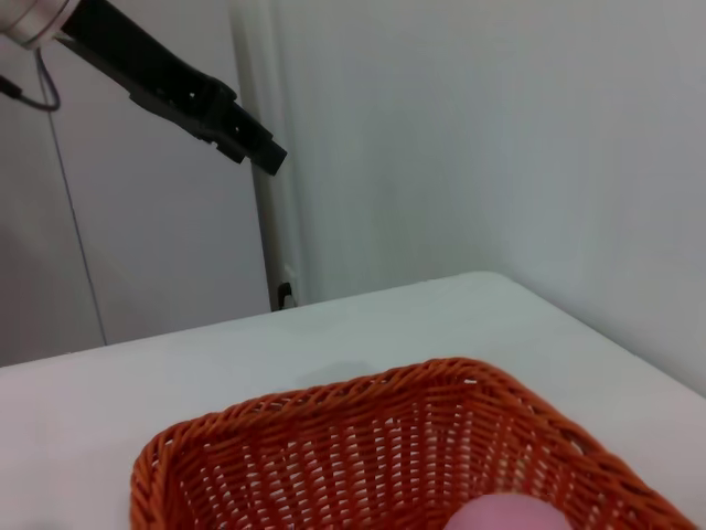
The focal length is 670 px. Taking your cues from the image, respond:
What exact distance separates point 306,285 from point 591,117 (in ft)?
3.50

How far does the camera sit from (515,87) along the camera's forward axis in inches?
25.55

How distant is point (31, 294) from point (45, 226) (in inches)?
6.22

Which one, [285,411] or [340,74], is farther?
[340,74]

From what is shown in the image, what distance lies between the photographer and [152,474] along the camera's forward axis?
11.88 inches

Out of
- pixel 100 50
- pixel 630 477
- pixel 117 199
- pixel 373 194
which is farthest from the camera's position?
pixel 117 199

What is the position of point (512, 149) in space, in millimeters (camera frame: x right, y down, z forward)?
(153, -118, 674)

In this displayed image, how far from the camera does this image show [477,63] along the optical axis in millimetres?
704

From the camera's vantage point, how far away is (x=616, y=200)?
1.804 feet

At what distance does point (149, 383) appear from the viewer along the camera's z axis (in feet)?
1.82

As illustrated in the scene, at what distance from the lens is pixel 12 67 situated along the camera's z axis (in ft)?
4.19

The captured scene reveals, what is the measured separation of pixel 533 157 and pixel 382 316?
21.0 cm

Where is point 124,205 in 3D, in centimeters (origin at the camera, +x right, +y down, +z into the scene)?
(-52.2, -13.4, 148.4)

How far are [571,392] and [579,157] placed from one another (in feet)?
0.69

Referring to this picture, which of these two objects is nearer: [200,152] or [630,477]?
[630,477]

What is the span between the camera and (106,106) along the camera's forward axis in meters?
1.41

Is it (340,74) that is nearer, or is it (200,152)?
(340,74)

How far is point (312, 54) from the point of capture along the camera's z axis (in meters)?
1.20

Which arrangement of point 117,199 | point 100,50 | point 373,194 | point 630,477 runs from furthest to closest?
point 117,199 > point 373,194 > point 100,50 > point 630,477

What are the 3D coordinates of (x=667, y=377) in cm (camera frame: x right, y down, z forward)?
(23.0, 8.3, 50.5)

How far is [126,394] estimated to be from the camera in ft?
1.78

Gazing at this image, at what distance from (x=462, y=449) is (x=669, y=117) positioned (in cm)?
29.0

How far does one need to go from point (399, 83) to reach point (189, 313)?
93.7 centimetres
